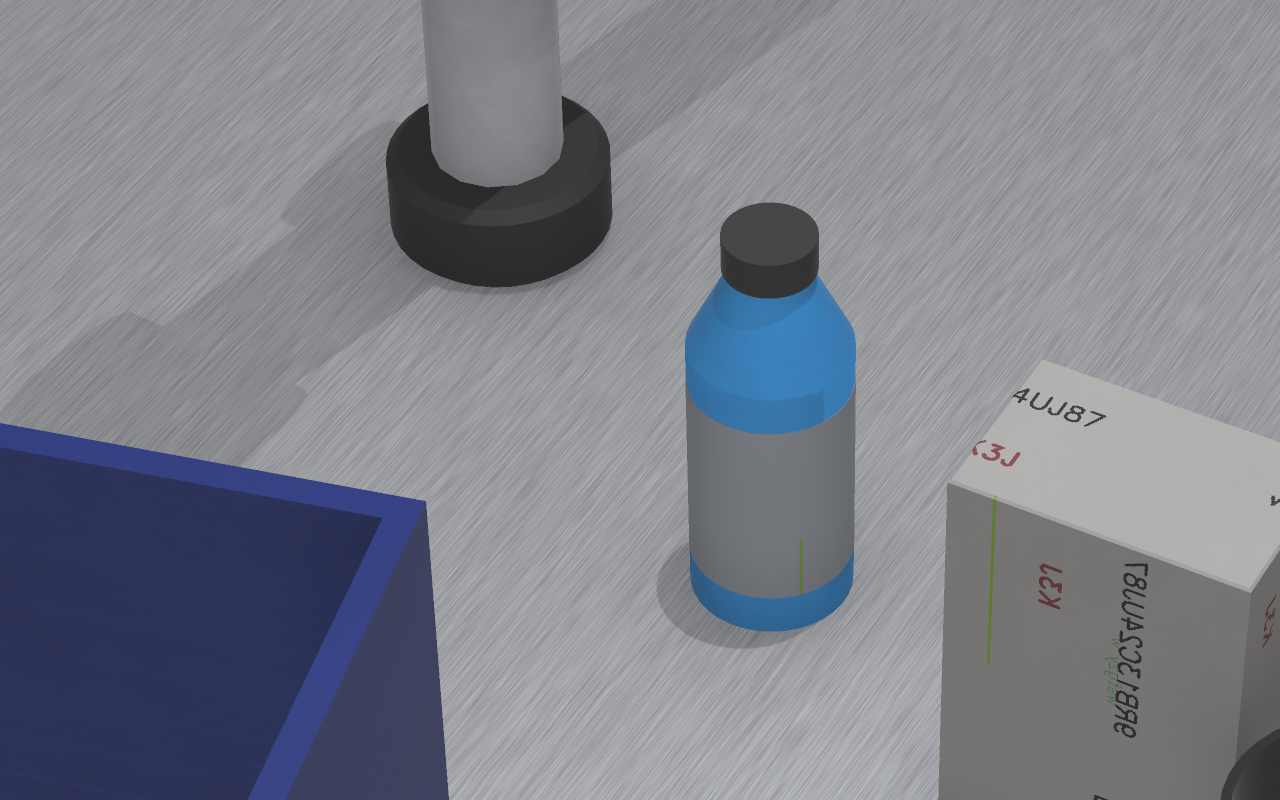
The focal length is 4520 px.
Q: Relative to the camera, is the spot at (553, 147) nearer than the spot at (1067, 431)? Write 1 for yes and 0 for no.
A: 0
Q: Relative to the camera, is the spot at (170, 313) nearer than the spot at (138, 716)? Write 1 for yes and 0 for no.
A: 0
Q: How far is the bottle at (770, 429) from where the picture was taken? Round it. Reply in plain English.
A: The distance from the camera to the bottle at (770, 429) is 5ft.
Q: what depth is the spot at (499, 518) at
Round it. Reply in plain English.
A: The image puts the spot at (499, 518) at a depth of 5ft.
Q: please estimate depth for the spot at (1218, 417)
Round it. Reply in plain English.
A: The image puts the spot at (1218, 417) at a depth of 5ft.
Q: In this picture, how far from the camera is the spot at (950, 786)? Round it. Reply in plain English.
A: The spot at (950, 786) appears at a camera distance of 4ft.
